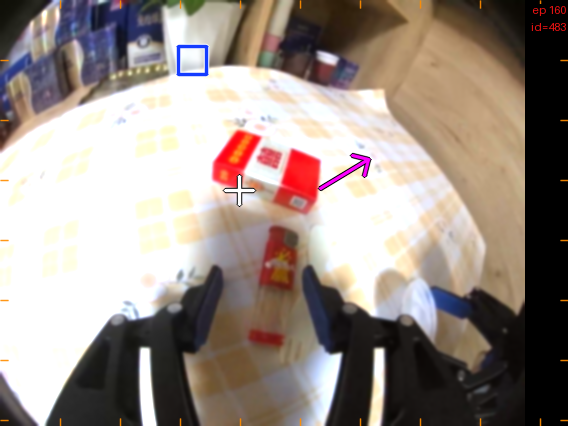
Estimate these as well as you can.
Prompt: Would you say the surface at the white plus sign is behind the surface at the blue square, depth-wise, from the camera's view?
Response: no

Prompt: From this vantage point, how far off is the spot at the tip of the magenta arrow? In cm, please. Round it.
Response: 26 centimeters

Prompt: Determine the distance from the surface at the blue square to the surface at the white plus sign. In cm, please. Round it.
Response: 33 centimeters

